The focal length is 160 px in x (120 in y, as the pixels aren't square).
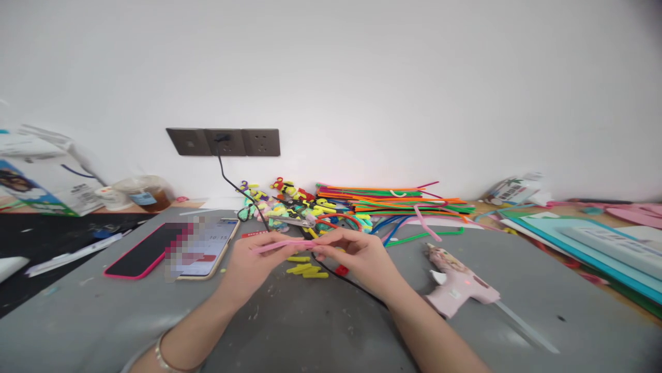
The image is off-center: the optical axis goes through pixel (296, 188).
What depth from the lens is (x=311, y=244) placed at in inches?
8.56

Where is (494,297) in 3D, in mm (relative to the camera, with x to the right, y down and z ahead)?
(285, 209, 232)

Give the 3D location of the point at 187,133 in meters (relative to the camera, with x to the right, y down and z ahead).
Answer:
(-0.247, -0.163, 0.367)

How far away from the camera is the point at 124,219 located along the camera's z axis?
43.7cm

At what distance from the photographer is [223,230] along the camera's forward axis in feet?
1.198

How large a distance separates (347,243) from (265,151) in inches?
12.36

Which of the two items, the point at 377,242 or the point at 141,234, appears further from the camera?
the point at 141,234

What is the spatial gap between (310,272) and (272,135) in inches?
14.54

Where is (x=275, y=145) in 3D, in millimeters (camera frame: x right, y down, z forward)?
(-49, -133, 386)

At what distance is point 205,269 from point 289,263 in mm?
145

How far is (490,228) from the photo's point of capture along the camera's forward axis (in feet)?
1.256

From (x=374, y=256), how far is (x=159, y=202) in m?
0.567

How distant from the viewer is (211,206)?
0.485 meters

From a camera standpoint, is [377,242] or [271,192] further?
[271,192]

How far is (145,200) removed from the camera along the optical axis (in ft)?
1.426

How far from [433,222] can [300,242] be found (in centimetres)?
37.1

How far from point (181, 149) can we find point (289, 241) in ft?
1.287

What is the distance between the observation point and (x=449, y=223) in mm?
382

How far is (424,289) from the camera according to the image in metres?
0.250

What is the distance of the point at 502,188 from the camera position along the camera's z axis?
18.02 inches
